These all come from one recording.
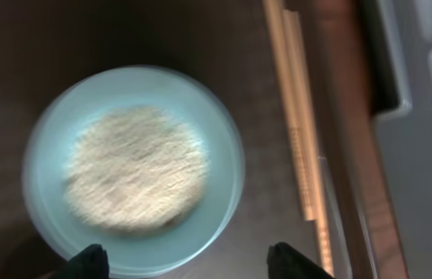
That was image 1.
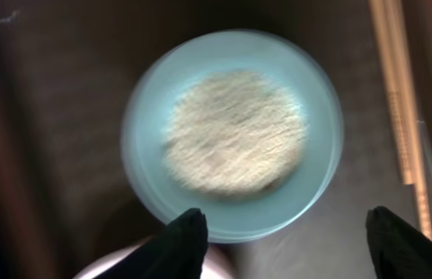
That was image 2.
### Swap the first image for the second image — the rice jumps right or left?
right

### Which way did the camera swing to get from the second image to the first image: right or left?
right

